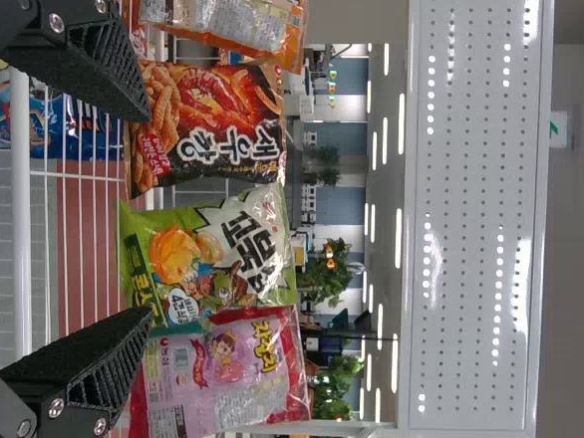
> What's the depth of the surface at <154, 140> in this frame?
It's 17.6 inches away.
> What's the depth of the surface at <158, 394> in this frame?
It's 18.5 inches away.
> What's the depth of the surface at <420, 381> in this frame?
It's 21.2 inches away.
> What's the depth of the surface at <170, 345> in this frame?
It's 19.1 inches away.
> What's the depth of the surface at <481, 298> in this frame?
It's 20.3 inches away.
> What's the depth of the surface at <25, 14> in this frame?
It's 3.7 inches away.
